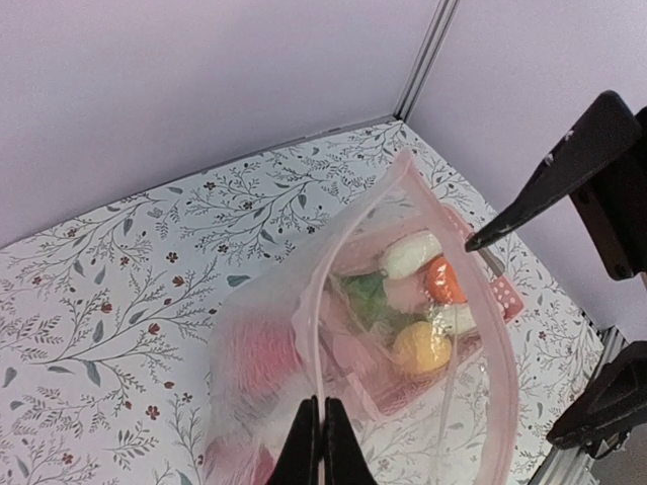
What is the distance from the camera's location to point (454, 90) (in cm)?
70.0

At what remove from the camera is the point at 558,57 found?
0.478 metres

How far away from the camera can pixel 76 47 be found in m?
0.283

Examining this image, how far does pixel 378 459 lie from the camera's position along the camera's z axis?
35.4 centimetres

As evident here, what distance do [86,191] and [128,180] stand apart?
0.234 feet

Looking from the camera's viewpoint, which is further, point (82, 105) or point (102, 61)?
point (82, 105)

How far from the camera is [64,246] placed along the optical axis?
41.4 cm

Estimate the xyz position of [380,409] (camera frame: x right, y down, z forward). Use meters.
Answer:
(0.068, 0.200, 0.378)

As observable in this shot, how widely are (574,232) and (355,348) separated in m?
0.540

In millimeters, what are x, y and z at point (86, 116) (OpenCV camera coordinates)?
(-312, -164, 360)

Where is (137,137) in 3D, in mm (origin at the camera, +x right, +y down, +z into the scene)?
(-274, -154, 441)

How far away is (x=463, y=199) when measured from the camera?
0.669 meters

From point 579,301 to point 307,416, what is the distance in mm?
808

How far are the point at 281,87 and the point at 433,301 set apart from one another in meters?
0.422

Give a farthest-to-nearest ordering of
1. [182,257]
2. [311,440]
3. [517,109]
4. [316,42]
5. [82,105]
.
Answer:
[517,109]
[316,42]
[182,257]
[82,105]
[311,440]

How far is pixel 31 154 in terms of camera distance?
333 millimetres

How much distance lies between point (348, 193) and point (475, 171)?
35.2 centimetres

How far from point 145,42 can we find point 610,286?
928 mm

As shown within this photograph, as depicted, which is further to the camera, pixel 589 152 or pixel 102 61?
pixel 102 61

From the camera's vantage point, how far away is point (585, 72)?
0.448 m

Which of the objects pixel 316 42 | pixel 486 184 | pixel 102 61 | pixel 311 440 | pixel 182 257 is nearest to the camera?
pixel 311 440

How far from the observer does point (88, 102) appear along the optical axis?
1.139ft

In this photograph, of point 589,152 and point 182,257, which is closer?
point 589,152
